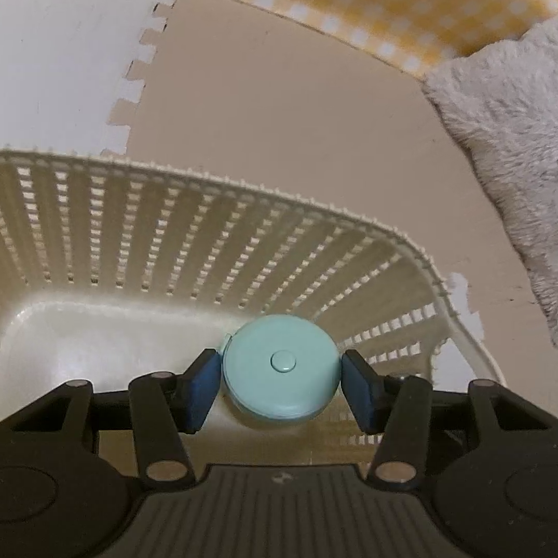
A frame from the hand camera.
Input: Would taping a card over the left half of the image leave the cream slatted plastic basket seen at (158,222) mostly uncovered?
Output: No.
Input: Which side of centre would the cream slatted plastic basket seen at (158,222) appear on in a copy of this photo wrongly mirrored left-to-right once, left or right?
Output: Right.
